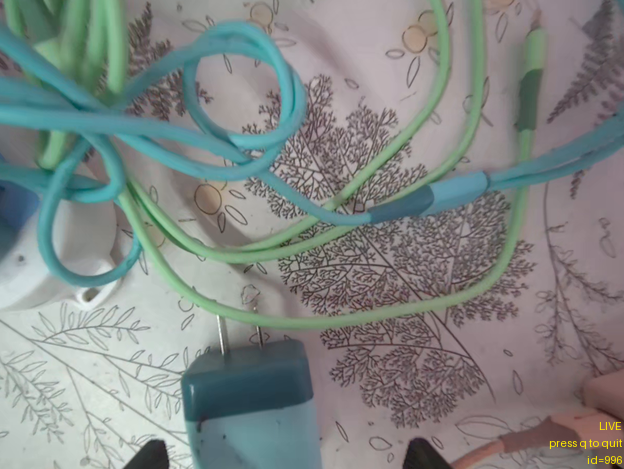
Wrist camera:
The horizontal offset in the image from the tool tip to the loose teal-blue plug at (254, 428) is ten millimetres left.
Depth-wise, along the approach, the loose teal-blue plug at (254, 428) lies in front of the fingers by thirteen millimetres.
